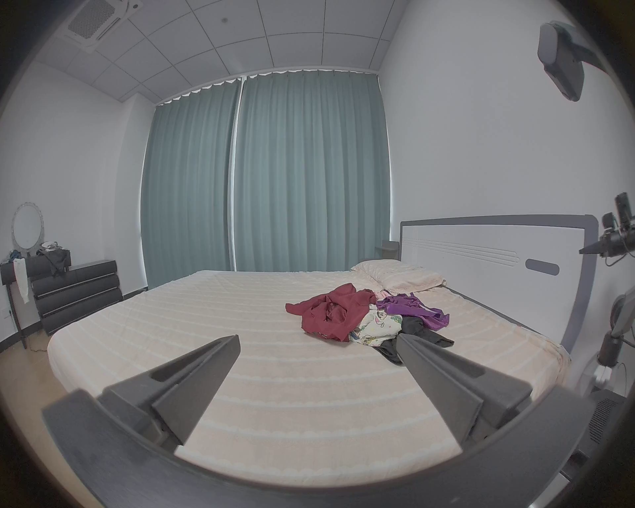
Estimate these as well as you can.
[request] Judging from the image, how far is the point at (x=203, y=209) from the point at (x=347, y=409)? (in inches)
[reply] 87.5 in
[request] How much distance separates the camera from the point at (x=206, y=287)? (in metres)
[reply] 1.074 m
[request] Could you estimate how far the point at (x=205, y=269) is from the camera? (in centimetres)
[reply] 187.0 cm
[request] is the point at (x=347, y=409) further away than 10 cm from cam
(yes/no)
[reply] Yes
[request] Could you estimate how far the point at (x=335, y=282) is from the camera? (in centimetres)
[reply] 120.6 cm
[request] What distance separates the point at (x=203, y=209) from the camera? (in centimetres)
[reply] 177.4 cm
